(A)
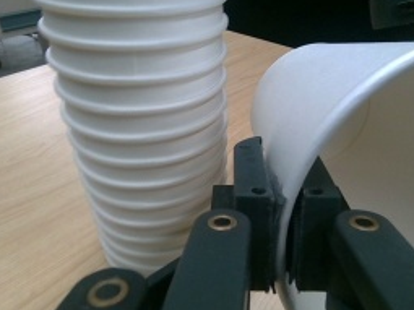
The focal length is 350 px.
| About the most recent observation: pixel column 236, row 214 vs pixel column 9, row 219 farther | Pixel column 9, row 219 |
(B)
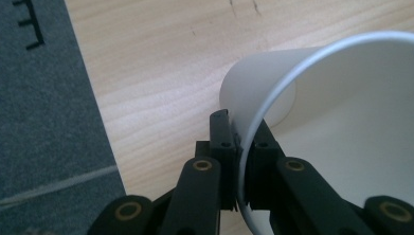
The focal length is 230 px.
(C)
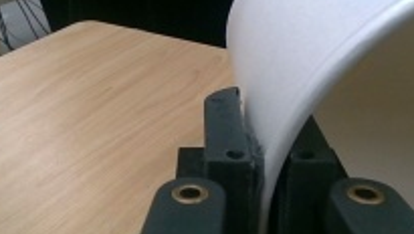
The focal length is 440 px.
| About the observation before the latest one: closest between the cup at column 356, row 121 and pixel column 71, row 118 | The cup at column 356, row 121 |
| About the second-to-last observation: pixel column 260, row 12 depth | 214 mm |
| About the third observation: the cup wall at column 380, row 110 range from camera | 175 mm |
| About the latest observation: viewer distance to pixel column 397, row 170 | 171 mm |
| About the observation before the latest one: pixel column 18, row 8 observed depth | 894 mm |
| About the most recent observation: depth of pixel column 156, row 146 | 369 mm |
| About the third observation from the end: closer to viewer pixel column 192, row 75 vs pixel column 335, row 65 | Pixel column 335, row 65 |
